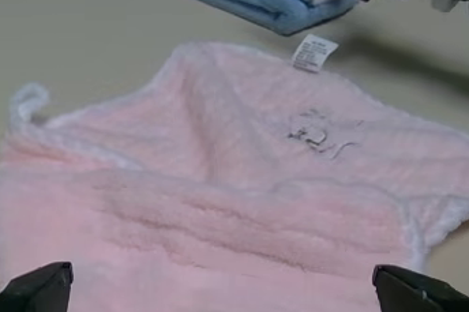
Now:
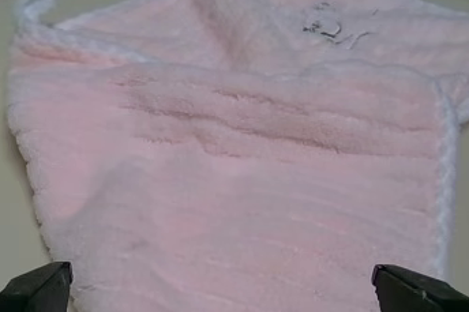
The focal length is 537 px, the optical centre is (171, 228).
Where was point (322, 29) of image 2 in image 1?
[307, 136]
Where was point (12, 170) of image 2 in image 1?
out of view
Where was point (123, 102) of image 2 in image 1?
[96, 206]
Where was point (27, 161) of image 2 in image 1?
out of view
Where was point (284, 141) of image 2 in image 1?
[249, 256]
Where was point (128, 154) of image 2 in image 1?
[94, 259]
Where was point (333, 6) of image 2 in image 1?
[320, 114]
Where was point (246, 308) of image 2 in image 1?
out of view
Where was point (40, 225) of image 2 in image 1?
out of view
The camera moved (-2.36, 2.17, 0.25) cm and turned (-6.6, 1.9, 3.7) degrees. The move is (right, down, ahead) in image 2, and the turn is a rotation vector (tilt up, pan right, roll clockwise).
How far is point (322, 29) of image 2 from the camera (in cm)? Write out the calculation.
In image 1: (307, 136)
Lens distortion: small
Without the rotation = (307, 136) rotated by (6.6, -1.9, -3.7) degrees = (283, 63)
Parallax in x = 283 - 322 = -39 px
Pixels from centre = 283 - 171 = 112 px
Depth = (focal length · move right - pixels from centre · move ahead) / parallax = (537 · (-2.36) - 112 · 0.25) / (-39) = (-1267.32 - 28) / (-39) = -1295.32 / (-39) = 33.2 cm
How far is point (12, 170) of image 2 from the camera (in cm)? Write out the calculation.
In image 1: out of view, so can't triangulate
Estimated depth ≈ 23.6 cm
